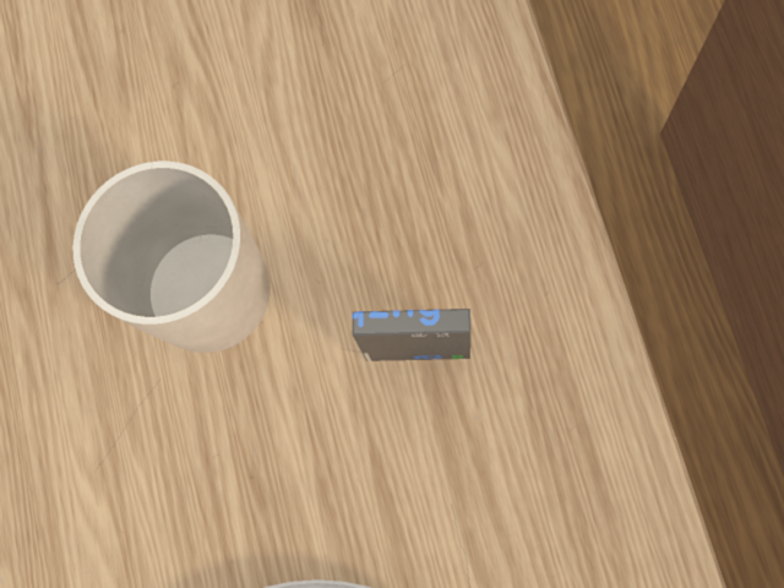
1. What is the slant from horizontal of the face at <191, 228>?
86 deg
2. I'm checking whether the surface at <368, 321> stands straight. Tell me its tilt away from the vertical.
90 deg
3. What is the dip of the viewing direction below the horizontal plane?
75 deg
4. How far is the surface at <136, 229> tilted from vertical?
3 deg
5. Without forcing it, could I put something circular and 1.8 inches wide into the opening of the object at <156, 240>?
yes
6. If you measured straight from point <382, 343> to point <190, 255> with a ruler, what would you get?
4.8 inches
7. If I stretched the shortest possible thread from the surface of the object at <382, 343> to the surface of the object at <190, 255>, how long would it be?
1.9 inches
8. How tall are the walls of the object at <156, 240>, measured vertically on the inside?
3.2 inches
